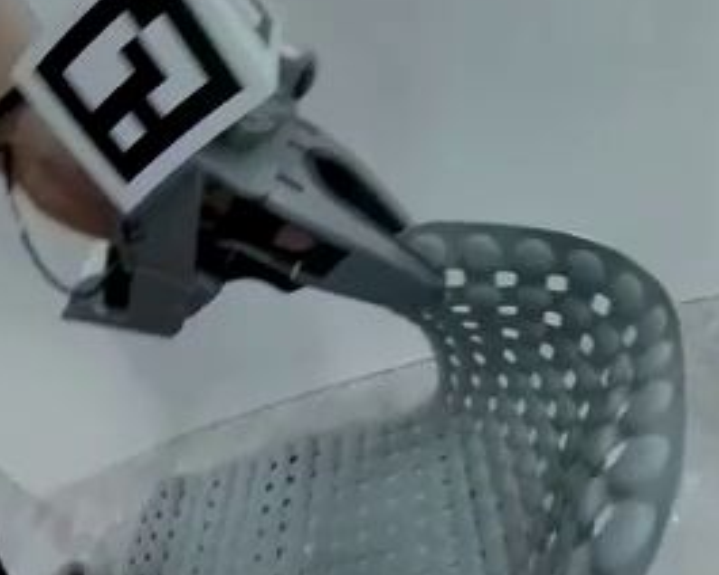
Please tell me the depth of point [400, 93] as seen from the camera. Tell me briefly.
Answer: The distance between the lens and point [400, 93] is 375 millimeters.
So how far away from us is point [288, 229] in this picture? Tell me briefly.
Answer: The z-distance from the camera to point [288, 229] is 187 millimeters.
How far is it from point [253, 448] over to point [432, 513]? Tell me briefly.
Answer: The straight-line distance between point [253, 448] and point [432, 513] is 264 millimeters.
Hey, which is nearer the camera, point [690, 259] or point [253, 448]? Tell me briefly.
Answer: Of the two, point [690, 259] and point [253, 448], the one nearest the camera is point [690, 259].
